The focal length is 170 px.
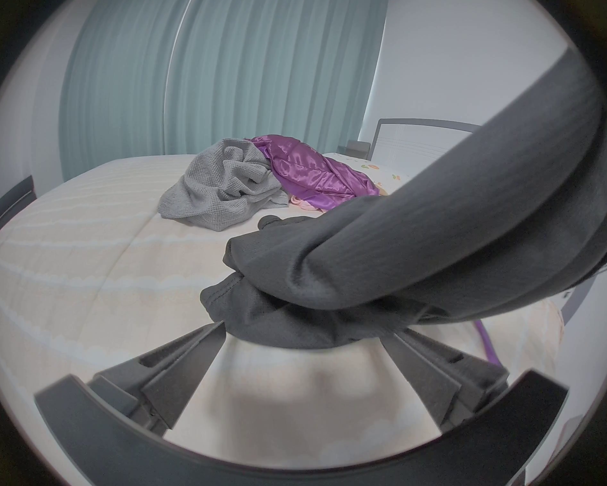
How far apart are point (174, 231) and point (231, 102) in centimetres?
140.5

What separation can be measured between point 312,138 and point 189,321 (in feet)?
5.201

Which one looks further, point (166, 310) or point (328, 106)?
point (328, 106)

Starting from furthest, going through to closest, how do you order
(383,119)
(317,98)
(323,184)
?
(317,98), (383,119), (323,184)

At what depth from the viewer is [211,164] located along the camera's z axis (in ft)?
0.715

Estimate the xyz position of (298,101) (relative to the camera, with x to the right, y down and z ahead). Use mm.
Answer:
(-42, -1154, 1105)

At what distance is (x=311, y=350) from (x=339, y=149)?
1.701m

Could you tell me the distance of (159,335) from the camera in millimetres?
91

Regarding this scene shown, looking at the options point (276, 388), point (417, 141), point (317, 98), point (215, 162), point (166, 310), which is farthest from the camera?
point (317, 98)

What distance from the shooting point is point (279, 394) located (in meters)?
0.082

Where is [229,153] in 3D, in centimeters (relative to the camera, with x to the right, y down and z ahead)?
(-12.0, -14.6, 23.8)

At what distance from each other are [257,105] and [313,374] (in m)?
1.568

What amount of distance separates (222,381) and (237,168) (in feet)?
0.824

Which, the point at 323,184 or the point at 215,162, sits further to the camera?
the point at 323,184

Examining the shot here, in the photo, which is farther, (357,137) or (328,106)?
(357,137)

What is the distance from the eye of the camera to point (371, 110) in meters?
1.153

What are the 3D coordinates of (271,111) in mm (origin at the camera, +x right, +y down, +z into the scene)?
(-258, -1056, 1112)

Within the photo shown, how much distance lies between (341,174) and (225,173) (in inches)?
9.50

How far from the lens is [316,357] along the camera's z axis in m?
0.108

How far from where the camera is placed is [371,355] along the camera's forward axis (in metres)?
0.113

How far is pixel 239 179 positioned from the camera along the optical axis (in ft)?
0.776

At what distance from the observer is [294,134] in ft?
4.158

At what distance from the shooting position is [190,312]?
0.379 feet
